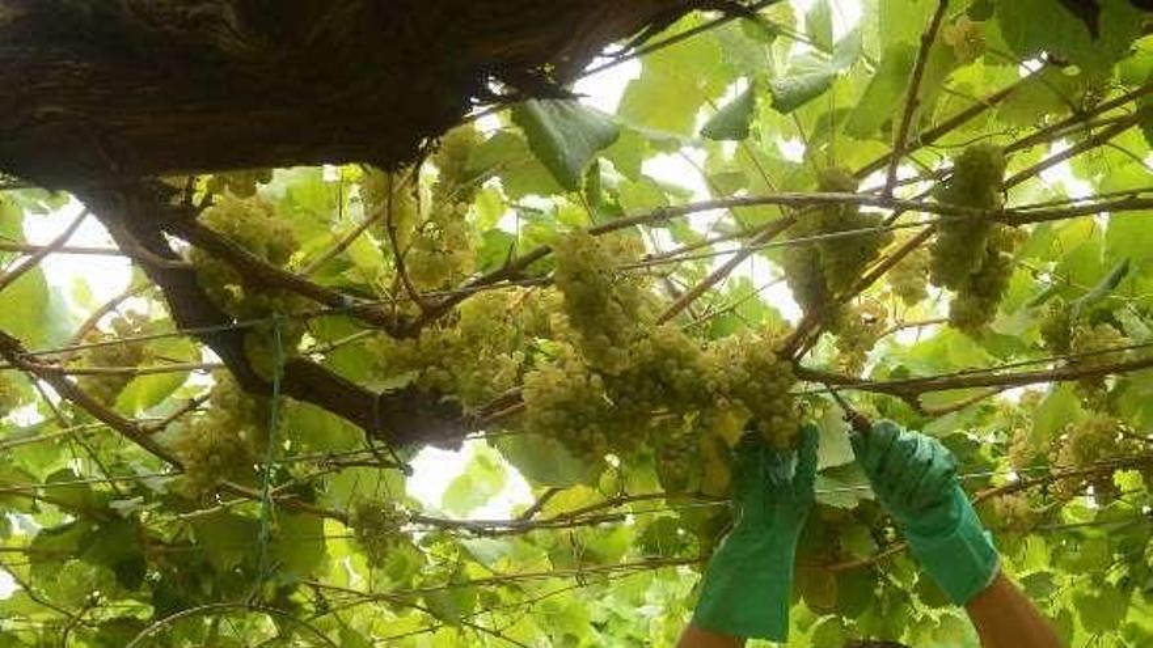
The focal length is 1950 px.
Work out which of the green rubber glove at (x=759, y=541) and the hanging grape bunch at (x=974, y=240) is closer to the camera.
hanging grape bunch
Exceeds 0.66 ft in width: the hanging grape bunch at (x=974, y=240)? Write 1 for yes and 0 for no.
0
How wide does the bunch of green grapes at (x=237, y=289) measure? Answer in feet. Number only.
0.4
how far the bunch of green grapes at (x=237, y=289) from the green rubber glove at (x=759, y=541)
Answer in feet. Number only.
2.5
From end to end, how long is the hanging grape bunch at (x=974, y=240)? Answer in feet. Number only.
0.7
